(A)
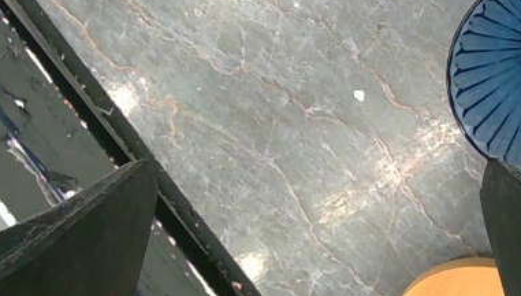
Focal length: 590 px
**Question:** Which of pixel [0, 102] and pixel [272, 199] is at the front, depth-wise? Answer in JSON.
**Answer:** {"result": "pixel [272, 199]"}

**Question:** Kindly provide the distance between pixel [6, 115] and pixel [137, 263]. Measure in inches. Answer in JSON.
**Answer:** {"result_in": 15}

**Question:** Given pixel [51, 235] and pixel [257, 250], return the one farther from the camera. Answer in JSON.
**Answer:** {"result": "pixel [257, 250]"}

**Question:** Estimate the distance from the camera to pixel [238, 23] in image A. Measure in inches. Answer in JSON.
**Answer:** {"result_in": 15}

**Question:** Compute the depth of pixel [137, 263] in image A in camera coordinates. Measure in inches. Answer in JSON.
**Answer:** {"result_in": 6}

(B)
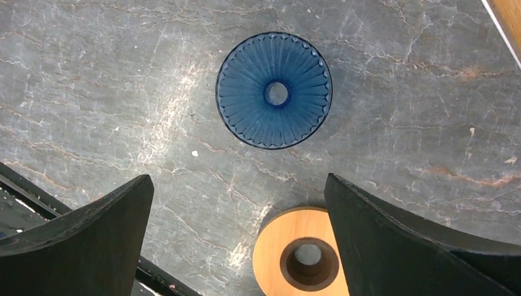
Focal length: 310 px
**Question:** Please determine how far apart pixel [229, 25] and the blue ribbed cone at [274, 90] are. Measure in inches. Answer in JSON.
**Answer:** {"result_in": 3}

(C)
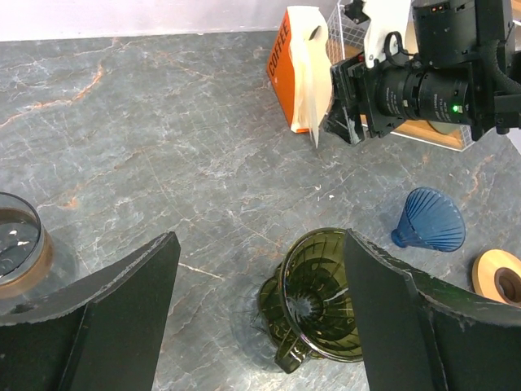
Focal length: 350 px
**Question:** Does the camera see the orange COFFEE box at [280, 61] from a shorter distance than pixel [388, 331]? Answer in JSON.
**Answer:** {"result": false}

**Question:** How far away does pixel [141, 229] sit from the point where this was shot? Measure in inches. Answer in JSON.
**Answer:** {"result_in": 17}

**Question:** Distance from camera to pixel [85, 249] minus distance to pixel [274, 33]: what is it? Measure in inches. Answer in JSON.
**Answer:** {"result_in": -11}

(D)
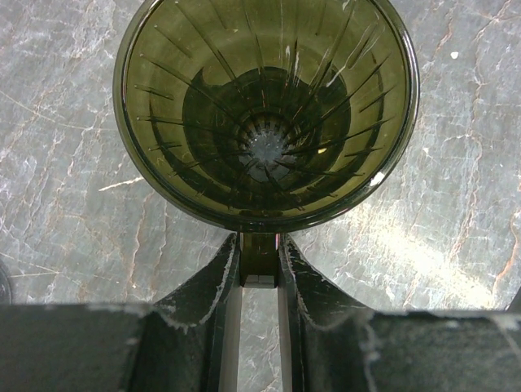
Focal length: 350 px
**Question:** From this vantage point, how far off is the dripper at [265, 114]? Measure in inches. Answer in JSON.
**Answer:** {"result_in": 7}

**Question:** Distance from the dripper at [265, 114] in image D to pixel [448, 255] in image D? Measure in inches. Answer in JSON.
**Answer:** {"result_in": 8}

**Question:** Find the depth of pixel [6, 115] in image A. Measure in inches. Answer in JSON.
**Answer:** {"result_in": 19}

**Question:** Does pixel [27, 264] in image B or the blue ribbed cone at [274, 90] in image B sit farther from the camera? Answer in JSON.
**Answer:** {"result": "blue ribbed cone at [274, 90] in image B"}

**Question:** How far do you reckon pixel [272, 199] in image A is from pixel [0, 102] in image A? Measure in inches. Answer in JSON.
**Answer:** {"result_in": 9}

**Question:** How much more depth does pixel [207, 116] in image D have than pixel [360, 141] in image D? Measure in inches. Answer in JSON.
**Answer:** {"result_in": 1}

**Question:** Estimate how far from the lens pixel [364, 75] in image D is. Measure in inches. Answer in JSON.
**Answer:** {"result_in": 6}

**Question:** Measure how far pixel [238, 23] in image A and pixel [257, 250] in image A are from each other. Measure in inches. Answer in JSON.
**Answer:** {"result_in": 6}

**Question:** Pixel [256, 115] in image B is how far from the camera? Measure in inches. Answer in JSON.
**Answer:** {"result_in": 12}

